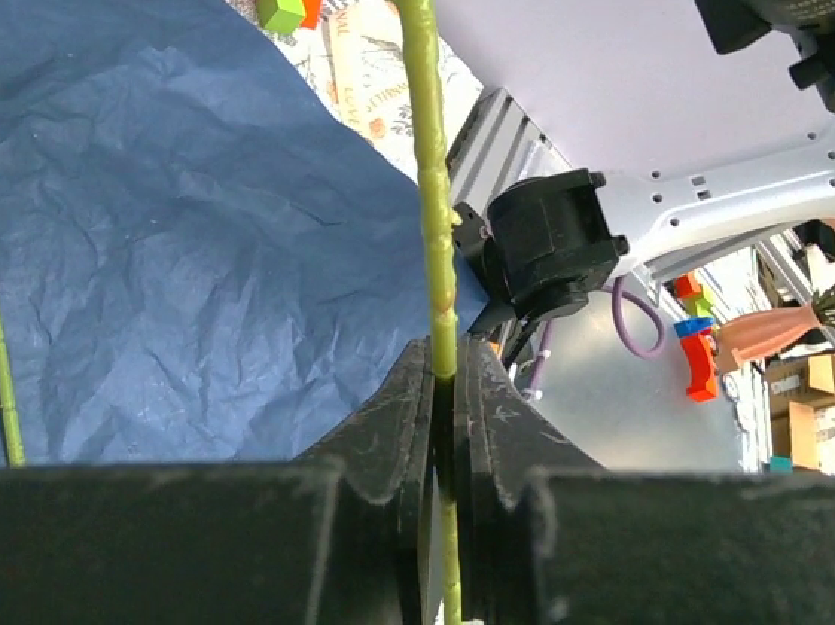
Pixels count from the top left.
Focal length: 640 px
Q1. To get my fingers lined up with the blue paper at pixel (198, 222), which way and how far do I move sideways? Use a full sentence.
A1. The left/right gap between the gripper fingers and the blue paper at pixel (198, 222) measures 6.0 inches left.

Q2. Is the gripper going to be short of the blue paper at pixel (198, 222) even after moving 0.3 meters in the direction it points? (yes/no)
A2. No.

